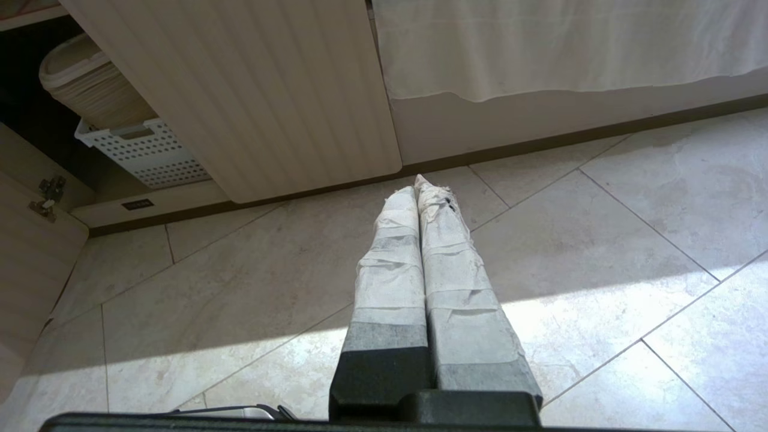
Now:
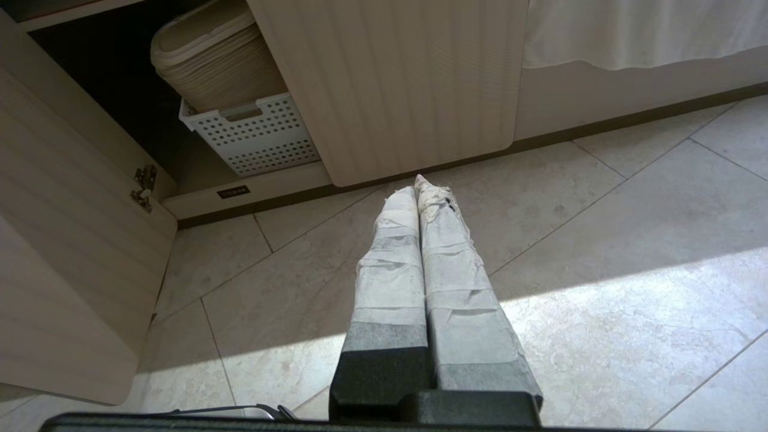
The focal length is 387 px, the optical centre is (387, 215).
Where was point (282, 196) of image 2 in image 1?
[189, 209]
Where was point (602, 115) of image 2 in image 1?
[490, 143]
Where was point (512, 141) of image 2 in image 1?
[401, 166]
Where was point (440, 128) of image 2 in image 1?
[323, 152]
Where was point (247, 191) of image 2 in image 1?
[151, 204]
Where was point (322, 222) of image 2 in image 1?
[223, 236]
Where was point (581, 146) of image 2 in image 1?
[475, 172]
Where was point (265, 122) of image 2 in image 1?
[160, 141]
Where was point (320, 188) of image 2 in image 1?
[220, 204]
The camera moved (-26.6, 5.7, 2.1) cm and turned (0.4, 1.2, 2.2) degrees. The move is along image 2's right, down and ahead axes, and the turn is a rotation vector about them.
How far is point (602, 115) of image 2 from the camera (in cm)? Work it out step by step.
Same point in image 1: (490, 143)
Lens distortion: small
Corrected for the turn = (490, 143) rotated by (-0.4, -1.2, -2.2) degrees = (478, 142)
Shift in x = 478 - 602 = -124 px
Pixels from centre = 478 - 387 = 91 px
Depth = (focal length * move right - pixels from centre * move ahead) / shift = (387 * (-26.6) - 91 * 2.1) / (-124) = (-10294.2 - 191.1) / (-124) = -10485.3 / (-124) = 84.6 cm
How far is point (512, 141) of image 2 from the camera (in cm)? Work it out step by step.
Same point in image 1: (401, 166)
Lens distortion: small
Corrected for the turn = (401, 166) rotated by (-0.4, -1.2, -2.2) degrees = (391, 168)
Shift in x = 391 - 512 = -121 px
Pixels from centre = 391 - 387 = 4 px
Depth = (focal length * move right - pixels from centre * move ahead) / shift = (387 * (-26.6) - 4 * 2.1) / (-121) = (-10294.2 - 8.4) / (-121) = -10302.6 / (-121) = 85.1 cm
